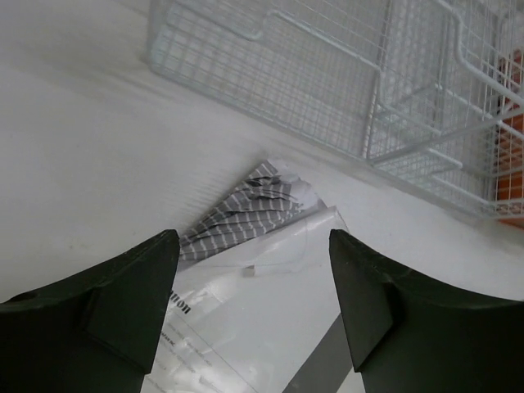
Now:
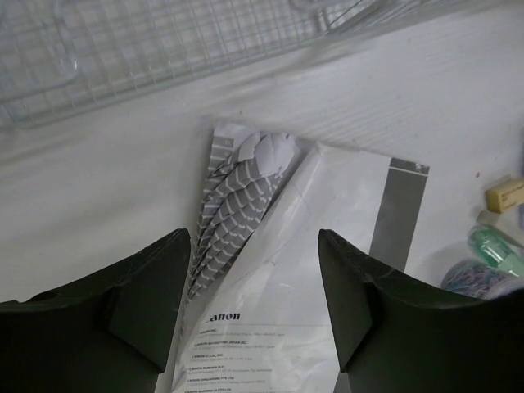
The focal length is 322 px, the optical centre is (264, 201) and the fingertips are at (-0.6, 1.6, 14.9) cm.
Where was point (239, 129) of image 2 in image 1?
[285, 168]
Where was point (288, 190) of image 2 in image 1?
[299, 223]
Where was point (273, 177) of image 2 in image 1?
[295, 206]
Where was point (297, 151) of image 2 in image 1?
[316, 207]
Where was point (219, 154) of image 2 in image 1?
[263, 172]
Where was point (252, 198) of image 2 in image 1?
[273, 208]
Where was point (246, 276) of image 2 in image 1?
[225, 267]
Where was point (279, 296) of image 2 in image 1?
[239, 314]
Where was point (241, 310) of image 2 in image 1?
[194, 307]
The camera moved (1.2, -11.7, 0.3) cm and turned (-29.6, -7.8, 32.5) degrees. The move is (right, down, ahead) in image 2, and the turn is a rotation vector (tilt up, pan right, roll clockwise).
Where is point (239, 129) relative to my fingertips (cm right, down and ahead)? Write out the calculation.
Same point in image 1: (285, 168)
Lens distortion: small
Without the rotation = (285, 168) rotated by (29.6, 7.8, -32.5) degrees = (257, -43)
Parallax in y = -43 - 129 = -172 px
Pixels from centre = -43 - 201 = -244 px
Depth = (focal length × move down - pixels from centre × move ahead) / parallax = (322 × (-11.7) - (-244) × 0.3) / (-172) = (-3767.4 - (-73.2)) / (-172) = -3694.2 / (-172) = 21.5 cm
Right of the camera = (x - centre x) × depth / focal length = (239 - 264) × 21.5 / 322 = -1.7 cm
Down from the camera = (y - centre y) × depth / focal length = (129 - 201) × 21.5 / 322 = -4.8 cm
Offset = (right, down, depth) - fingertips = (-1.7, -4.8, 21.5) - (-0.6, 1.6, 14.9) = (-1.1, -6.4, 6.6) cm
Between the fingers? no
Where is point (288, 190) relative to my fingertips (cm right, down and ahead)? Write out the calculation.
Same point in image 1: (299, 223)
Lens distortion: small
Without the rotation = (299, 223) rotated by (29.6, 7.8, -32.5) degrees = (306, 13)
Parallax in y = 13 - 190 = -177 px
Pixels from centre = 13 - 201 = -188 px
Depth = (focal length × move down - pixels from centre × move ahead) / parallax = (322 × (-11.7) - (-188) × 0.3) / (-177) = (-3767.4 - (-56.4)) / (-177) = -3711 / (-177) = 21.0 cm
Right of the camera = (x - centre x) × depth / focal length = (288 - 264) × 21.0 / 322 = 1.6 cm
Down from the camera = (y - centre y) × depth / focal length = (190 - 201) × 21.0 / 322 = -0.7 cm
Offset = (right, down, depth) - fingertips = (1.6, -0.7, 21.0) - (-0.6, 1.6, 14.9) = (2.2, -2.3, 6.1) cm
Between the fingers? no
